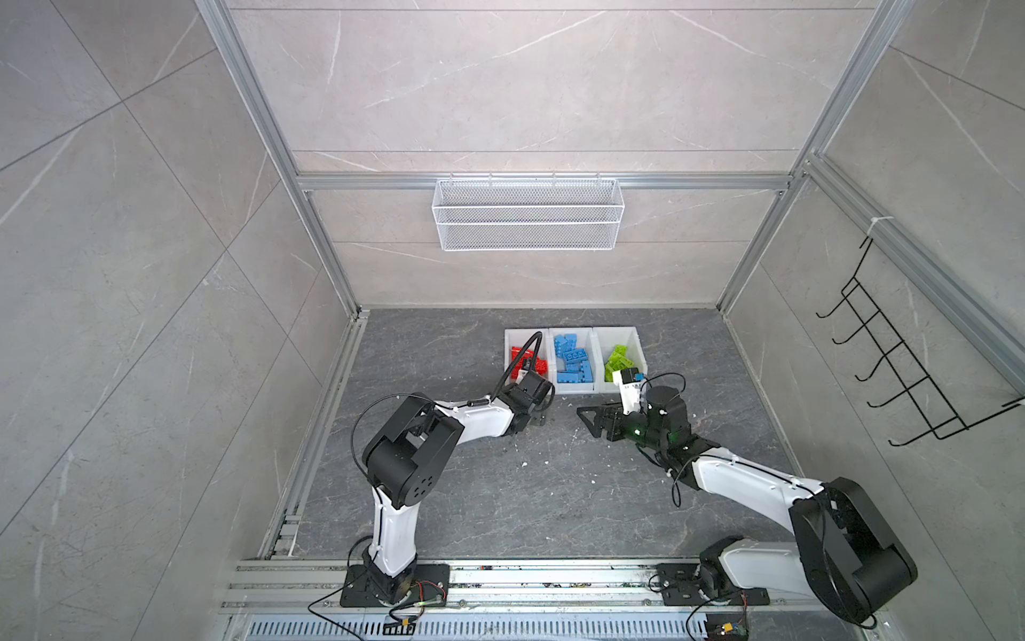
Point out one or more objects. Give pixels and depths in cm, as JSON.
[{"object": "white wire mesh basket", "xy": [553, 205], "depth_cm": 93.9}]
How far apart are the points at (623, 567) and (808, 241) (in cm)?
85.6
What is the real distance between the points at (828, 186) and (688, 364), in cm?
51.1
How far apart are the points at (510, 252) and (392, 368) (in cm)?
46.9
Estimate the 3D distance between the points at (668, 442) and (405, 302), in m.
0.908
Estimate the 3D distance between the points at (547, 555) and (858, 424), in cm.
68.7
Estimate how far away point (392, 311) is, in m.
1.224
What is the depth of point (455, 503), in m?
0.855
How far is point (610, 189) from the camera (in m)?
0.935
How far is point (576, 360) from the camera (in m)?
1.075
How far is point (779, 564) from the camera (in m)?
0.529
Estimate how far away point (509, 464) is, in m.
0.909
